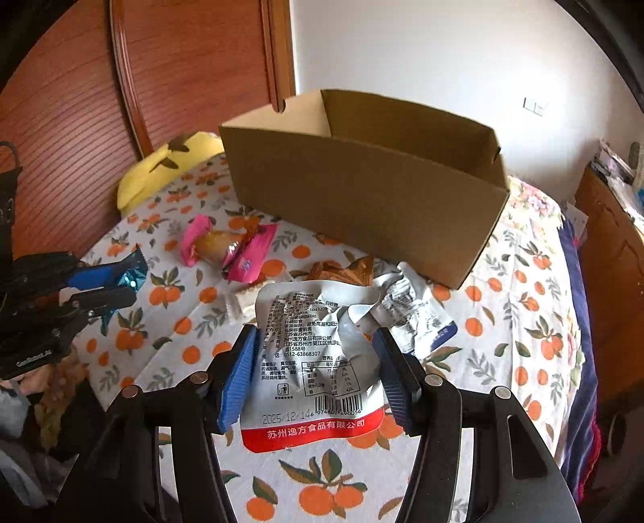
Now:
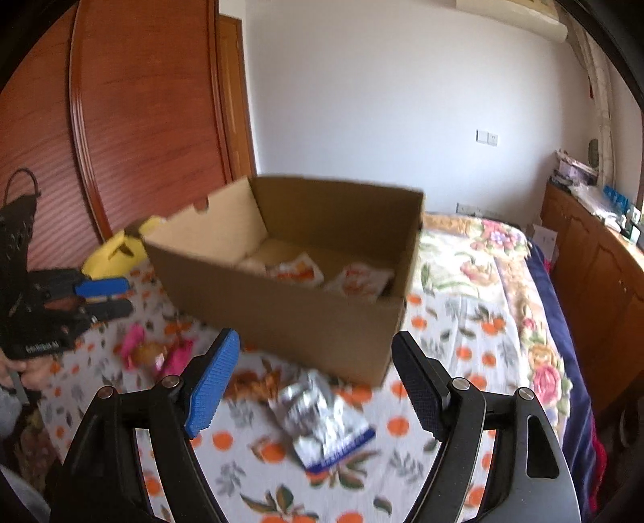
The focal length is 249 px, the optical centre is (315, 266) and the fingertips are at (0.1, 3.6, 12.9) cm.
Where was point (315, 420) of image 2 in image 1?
[409, 307]
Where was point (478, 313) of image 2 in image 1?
[530, 247]
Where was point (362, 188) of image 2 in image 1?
[438, 112]
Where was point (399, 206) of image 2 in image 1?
[471, 135]
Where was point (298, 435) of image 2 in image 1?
[390, 323]
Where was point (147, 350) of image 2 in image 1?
[217, 237]
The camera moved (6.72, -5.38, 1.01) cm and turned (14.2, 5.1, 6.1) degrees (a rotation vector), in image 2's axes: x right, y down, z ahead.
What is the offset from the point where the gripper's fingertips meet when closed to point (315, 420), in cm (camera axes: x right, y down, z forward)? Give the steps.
Same point in image 1: (409, 307)
Lens distortion: too large to triangulate
Depth by eye ≈ 17.9 cm
Right of the camera ≈ 0.0 cm
Down from the camera ≈ 12.9 cm
Offset = (right, down, depth) - fingertips = (0.0, 12.9, 17.9) - (0.1, 3.6, 12.9) = (-0.1, 9.3, 5.0) cm
Would the fingertips close on that exact spot? no
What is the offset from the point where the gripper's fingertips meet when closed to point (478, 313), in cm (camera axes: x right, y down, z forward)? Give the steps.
Same point in image 1: (530, 247)
Lens distortion: too large to triangulate
Depth by eye ≈ 27.7 cm
Right of the camera ≈ 21.8 cm
Down from the camera ≈ 6.3 cm
Offset = (right, down, depth) - fingertips = (21.8, 6.3, 27.7) - (0.1, 3.6, 12.9) = (21.7, 2.7, 14.8) cm
Would the fingertips close on that exact spot? no
